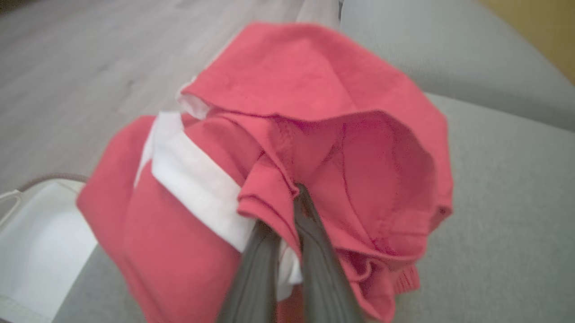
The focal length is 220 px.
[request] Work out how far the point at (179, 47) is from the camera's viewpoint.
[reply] 101.6cm
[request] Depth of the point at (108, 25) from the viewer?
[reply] 108.0cm
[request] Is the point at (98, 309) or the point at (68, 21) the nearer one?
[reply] the point at (98, 309)
